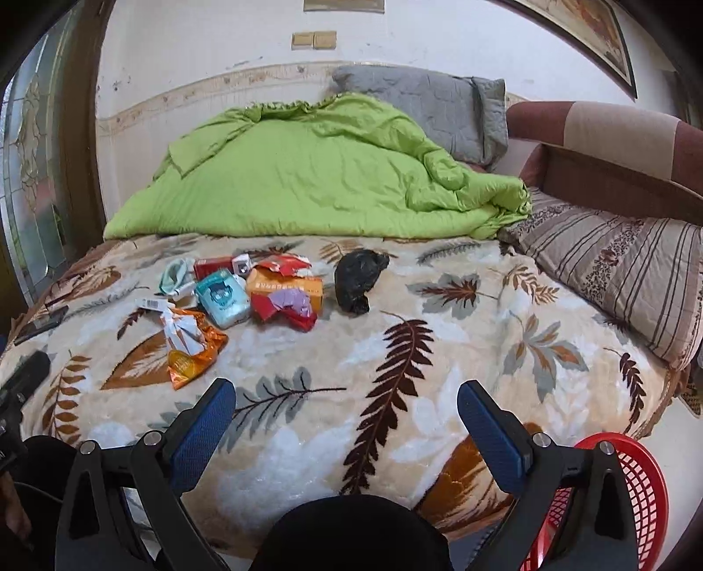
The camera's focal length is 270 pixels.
- how far apart the point at (424, 430) and the point at (389, 408)
Answer in m. Just the number.
= 0.037
- the green duvet at pixel (308, 176) further than 1 m from cam
= No.
- Give a pixel on the black crumpled bag, and its distance along the optical axis in m.
= (358, 281), 0.318 m
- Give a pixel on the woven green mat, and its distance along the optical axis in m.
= Not in view.
- Camera distance of the bed at pixel (440, 395)? Answer in m. Just the number.
= 0.228
